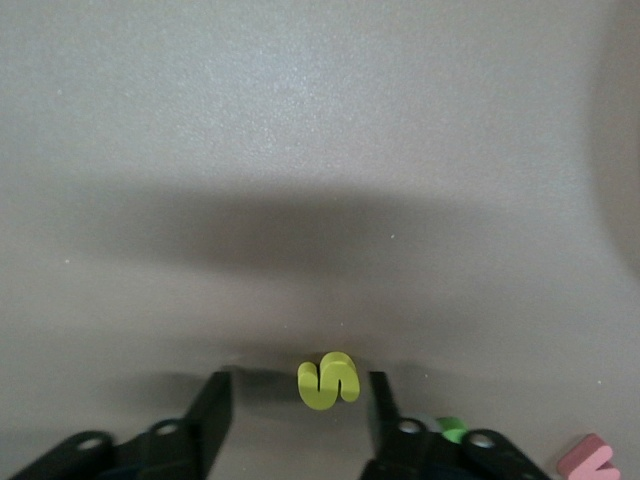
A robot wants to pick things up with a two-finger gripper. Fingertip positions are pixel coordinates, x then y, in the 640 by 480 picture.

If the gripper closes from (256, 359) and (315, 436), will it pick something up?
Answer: No

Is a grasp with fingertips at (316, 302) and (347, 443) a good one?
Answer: Yes

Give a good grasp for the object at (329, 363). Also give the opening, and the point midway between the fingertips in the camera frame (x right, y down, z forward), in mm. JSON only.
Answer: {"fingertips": [[313, 334], [340, 417]], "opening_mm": 41, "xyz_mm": [2, 55, 160]}

